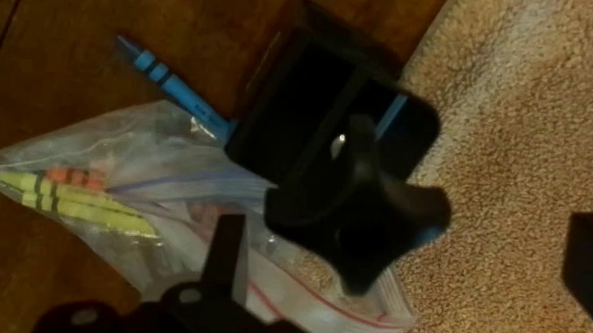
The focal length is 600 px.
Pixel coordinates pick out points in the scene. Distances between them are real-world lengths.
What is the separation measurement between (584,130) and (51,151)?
0.732 ft

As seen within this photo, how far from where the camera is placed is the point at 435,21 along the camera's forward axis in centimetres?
23.1

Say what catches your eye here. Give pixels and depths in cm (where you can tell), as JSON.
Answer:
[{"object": "blue crayon", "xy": [179, 90], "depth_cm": 23.6}, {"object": "clear plastic bag", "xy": [83, 184]}]

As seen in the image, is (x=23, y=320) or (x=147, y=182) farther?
(x=23, y=320)

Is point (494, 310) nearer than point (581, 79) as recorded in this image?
No

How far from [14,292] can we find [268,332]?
229 mm

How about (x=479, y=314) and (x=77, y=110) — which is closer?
(x=77, y=110)

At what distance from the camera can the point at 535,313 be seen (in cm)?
29.0

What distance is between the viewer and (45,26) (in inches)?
9.06

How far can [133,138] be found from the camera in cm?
24.7

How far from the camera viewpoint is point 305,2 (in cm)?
22.1

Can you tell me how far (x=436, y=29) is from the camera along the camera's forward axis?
0.229 meters

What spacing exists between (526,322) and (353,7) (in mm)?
177

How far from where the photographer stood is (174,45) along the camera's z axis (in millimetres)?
234

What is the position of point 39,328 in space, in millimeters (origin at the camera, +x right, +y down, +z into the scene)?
(-46, 29, 106)

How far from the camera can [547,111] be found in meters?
0.246

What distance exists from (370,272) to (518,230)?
149 mm

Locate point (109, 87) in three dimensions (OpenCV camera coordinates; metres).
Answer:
(-0.076, -0.032, 0.241)
